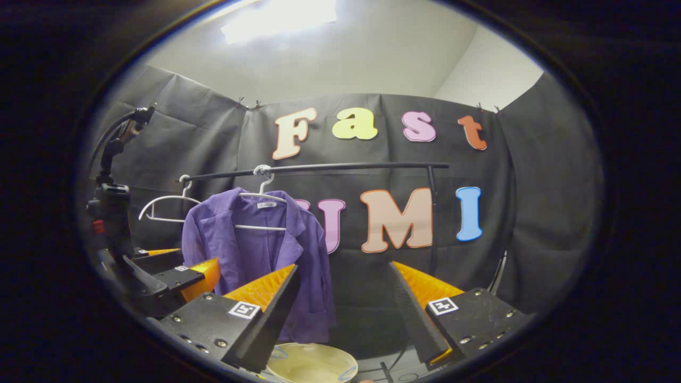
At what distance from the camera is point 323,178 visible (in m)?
0.780

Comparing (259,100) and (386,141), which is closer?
(386,141)

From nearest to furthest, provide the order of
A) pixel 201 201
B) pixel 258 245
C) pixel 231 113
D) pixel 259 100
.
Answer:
pixel 258 245 < pixel 201 201 < pixel 231 113 < pixel 259 100

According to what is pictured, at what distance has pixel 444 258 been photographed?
65.2 cm

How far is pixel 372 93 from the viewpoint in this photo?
900 millimetres

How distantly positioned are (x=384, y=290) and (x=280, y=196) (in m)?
0.663

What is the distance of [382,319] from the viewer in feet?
2.059

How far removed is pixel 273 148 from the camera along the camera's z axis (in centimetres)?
85.8

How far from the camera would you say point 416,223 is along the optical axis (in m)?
0.689

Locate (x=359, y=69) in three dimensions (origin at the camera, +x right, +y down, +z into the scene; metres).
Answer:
(0.192, -1.566, 1.361)

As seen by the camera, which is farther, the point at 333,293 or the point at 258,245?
the point at 333,293

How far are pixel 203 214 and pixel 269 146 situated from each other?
0.682 meters

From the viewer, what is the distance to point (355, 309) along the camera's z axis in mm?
661

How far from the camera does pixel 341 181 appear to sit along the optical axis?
76.5 centimetres

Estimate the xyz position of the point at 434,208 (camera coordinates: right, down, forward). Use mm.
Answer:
(252, 38, 411)

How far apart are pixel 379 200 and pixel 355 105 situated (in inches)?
26.02

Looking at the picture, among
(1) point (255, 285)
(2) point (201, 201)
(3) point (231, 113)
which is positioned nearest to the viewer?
(1) point (255, 285)

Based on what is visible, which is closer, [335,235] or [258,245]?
[258,245]

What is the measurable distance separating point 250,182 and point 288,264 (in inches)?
23.99

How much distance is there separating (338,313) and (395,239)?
0.521 metres

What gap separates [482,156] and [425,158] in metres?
0.392

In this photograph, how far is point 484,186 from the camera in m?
0.663

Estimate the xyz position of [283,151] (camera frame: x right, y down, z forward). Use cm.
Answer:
(-31.2, -26.6, 84.2)
